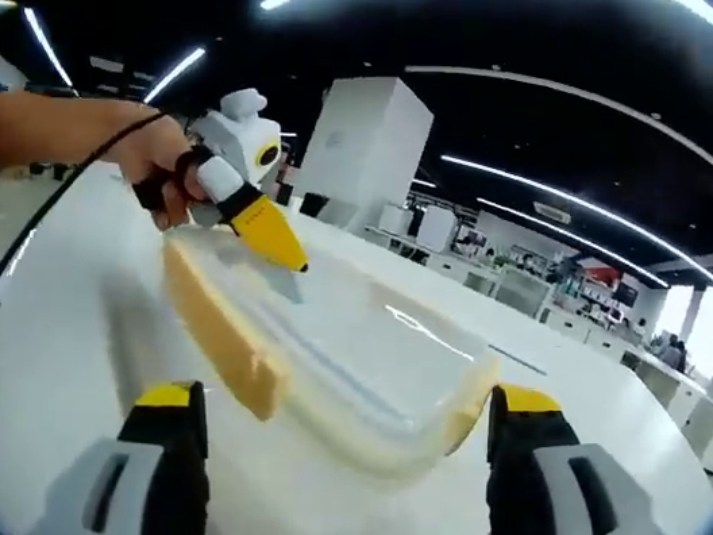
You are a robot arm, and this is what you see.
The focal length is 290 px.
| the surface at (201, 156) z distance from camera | 0.16 metres |
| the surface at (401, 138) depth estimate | 3.20 metres |
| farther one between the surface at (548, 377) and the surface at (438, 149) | the surface at (438, 149) |
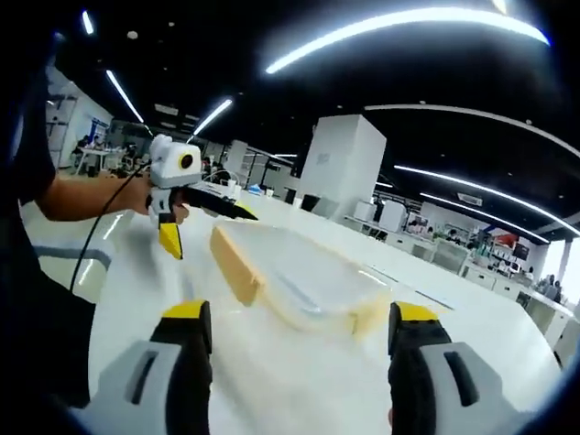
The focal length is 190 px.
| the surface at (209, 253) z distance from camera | 0.31 metres |
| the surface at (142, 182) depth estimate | 0.24 metres |
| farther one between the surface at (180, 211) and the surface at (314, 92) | the surface at (314, 92) |
